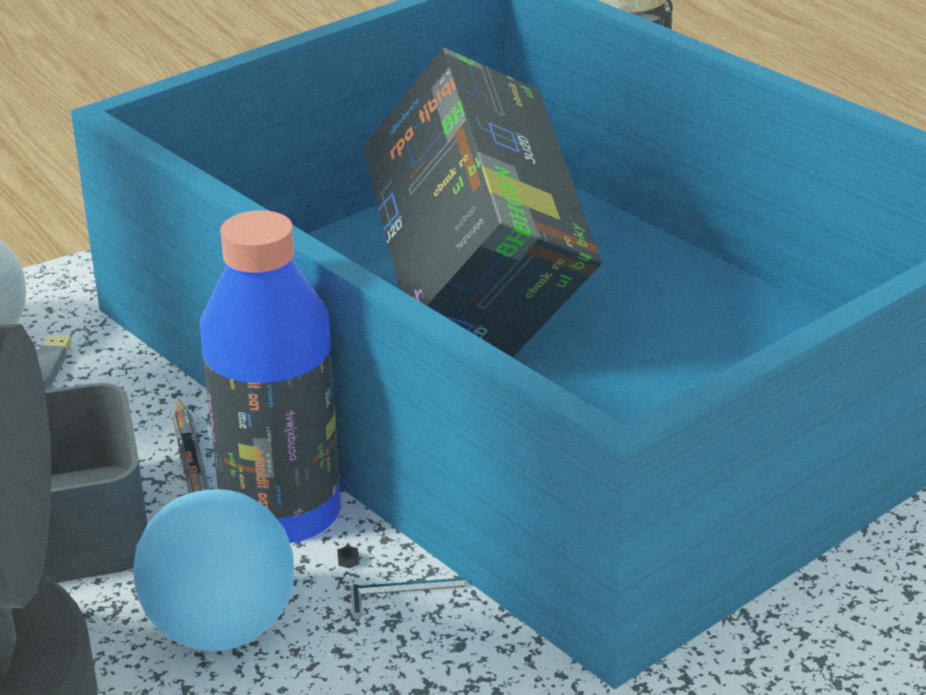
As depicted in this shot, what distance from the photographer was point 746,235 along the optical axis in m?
1.018

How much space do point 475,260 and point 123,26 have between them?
2646 mm

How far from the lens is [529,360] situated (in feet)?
3.138

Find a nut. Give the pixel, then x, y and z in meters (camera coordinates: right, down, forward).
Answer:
[348, 556], at (-0.051, 0.094, 0.829)

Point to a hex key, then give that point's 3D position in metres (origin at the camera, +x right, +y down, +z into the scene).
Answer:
[399, 587], at (-0.028, 0.105, 0.806)

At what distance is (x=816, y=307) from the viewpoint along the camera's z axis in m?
0.996

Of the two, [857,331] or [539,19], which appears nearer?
[857,331]

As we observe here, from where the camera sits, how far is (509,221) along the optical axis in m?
0.876

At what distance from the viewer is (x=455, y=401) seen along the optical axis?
767 mm

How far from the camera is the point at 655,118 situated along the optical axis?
3.413 feet

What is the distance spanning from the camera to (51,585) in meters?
0.762

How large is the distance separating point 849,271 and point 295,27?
252.5cm

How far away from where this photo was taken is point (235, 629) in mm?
748

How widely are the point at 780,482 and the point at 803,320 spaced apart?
0.743 feet

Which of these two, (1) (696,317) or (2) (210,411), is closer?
(2) (210,411)

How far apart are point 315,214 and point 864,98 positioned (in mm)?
2180

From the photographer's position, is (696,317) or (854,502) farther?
(696,317)

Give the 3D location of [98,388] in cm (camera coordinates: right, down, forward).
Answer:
(-17.0, 1.9, 86.0)

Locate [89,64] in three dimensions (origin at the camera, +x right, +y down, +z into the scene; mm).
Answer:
(-659, -498, 3256)
